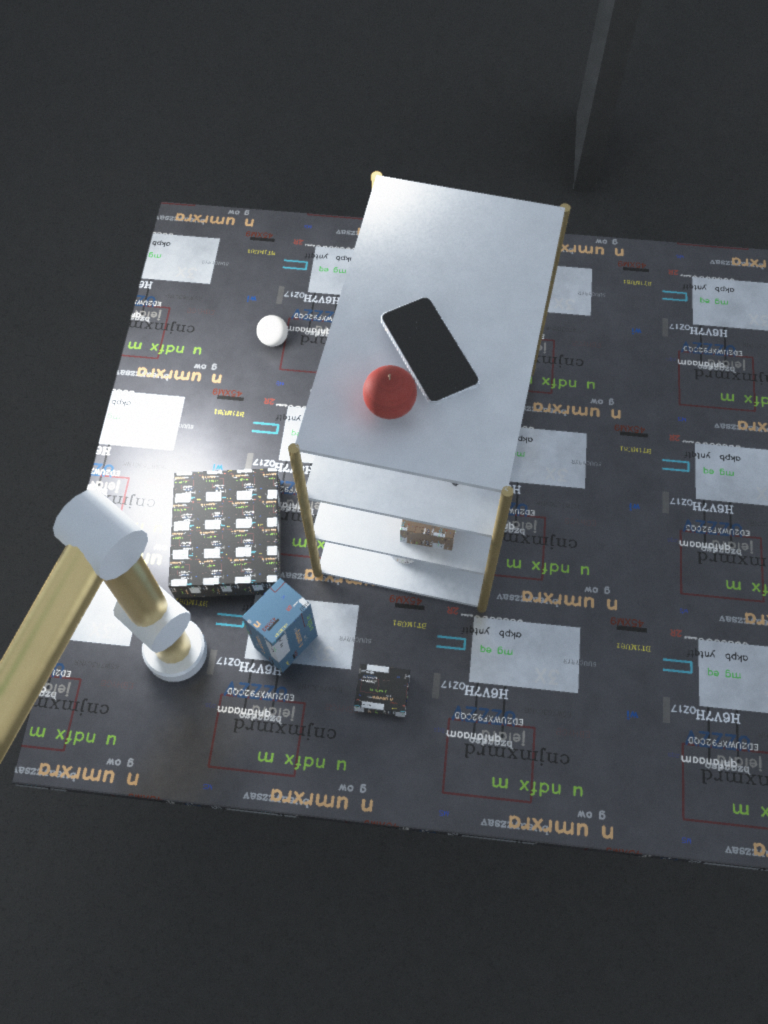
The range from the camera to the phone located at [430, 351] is 139 centimetres.
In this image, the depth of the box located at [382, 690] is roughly 163 centimetres.
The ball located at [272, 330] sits 189 centimetres from the camera.
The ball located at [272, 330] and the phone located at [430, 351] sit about 58 centimetres from each other.
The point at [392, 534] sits 161 centimetres from the camera.
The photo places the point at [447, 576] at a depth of 173 centimetres.
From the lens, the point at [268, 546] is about 171 centimetres away.
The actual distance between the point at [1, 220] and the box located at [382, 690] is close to 214 centimetres.
